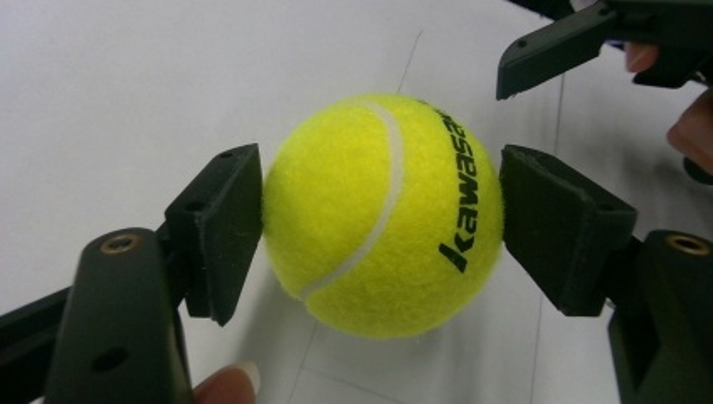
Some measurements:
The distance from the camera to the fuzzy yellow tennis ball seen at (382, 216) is 0.067 meters.
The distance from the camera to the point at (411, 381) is 0.139 meters.
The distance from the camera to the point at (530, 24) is 0.244 meters.
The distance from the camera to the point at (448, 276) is 0.073 meters.
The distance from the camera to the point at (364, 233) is 0.068 meters.
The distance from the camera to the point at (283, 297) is 0.140 meters.
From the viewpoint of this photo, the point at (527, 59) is 0.132 meters away.
